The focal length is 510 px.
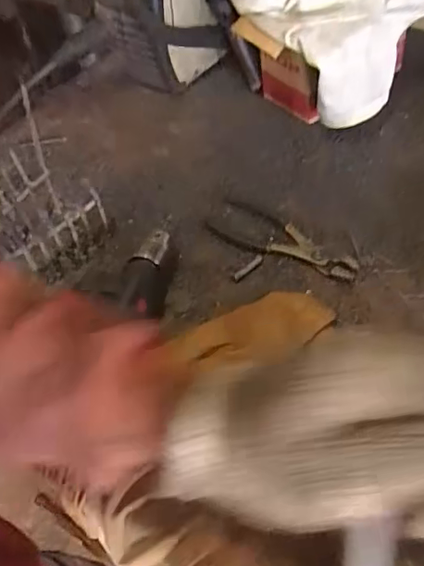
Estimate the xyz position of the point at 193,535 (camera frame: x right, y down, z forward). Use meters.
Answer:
(-0.014, 0.195, 0.396)

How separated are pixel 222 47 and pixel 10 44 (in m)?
0.726

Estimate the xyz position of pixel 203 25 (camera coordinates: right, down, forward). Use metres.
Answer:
(-0.010, -0.363, 0.739)

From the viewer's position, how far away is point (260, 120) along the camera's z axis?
0.749 metres

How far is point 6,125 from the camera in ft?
2.530

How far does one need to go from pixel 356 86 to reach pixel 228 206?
215 mm

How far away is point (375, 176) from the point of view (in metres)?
0.670

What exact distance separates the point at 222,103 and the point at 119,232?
27.5 cm

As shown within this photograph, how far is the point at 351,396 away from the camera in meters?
0.183

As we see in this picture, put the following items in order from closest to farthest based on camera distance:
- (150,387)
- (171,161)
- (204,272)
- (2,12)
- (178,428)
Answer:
(178,428) < (150,387) < (204,272) < (171,161) < (2,12)

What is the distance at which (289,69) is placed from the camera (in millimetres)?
659

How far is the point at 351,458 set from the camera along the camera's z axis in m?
0.179

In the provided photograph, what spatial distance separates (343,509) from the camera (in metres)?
0.181

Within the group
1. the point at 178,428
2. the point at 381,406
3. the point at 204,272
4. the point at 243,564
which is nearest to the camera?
the point at 381,406

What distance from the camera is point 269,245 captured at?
601mm

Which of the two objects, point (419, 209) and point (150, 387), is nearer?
point (150, 387)

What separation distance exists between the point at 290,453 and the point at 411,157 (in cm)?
58.9

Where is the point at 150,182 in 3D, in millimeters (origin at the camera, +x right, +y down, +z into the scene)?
(-83, -139, 727)

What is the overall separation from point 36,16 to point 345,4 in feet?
2.627

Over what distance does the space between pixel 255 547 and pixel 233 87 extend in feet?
2.175

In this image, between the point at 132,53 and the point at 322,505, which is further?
the point at 132,53

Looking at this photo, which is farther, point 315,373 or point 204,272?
point 204,272

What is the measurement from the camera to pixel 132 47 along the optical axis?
29.02 inches
